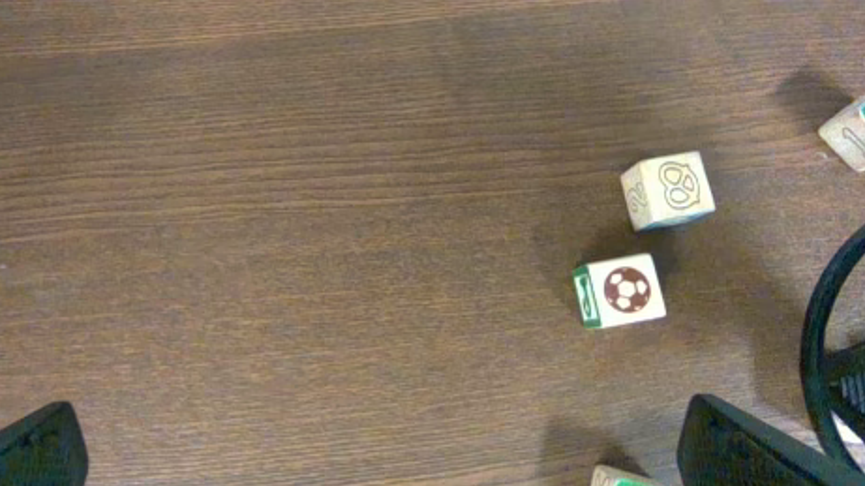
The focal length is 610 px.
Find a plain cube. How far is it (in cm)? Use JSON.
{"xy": [667, 186], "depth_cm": 29.0}
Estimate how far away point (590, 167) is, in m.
0.33
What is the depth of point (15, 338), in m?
0.32
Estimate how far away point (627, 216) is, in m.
0.32
